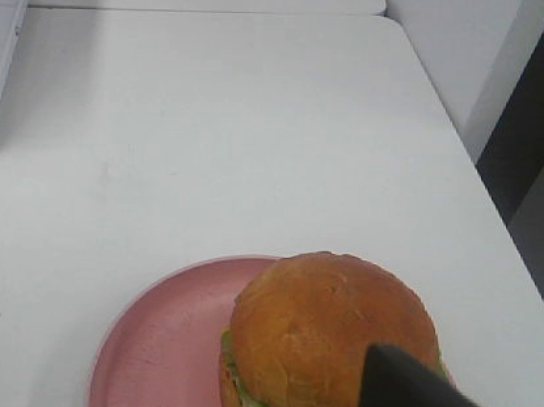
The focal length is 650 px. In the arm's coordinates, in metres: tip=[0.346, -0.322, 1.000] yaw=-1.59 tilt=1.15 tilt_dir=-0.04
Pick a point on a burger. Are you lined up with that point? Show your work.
Burger: pixel (324, 336)
Spot straight below the gripper: below the picture
Gap right in the picture ≈ 0.077 m
Gap up in the picture ≈ 0.110 m
Picture right, in the arm's axes = (cos(yaw), sin(yaw)) = (cos(-1.59), sin(-1.59)) = (-0.019, -1.000)
Picture up, in the arm's axes = (-sin(yaw), cos(yaw)) = (1.000, -0.019)
Move = gap right · picture right + gap up · picture up = 0.077 · (-0.019, -1.000) + 0.110 · (1.000, -0.019) = (0.109, -0.079) m
Goal = tip + move = (0.346, -0.322) + (0.109, -0.079) = (0.455, -0.401) m
Length of the move = √(0.109² + (-0.079)²) = 0.135 m
Lined up (within 0.02 m)? 0.135 ≥ 0.02, so no
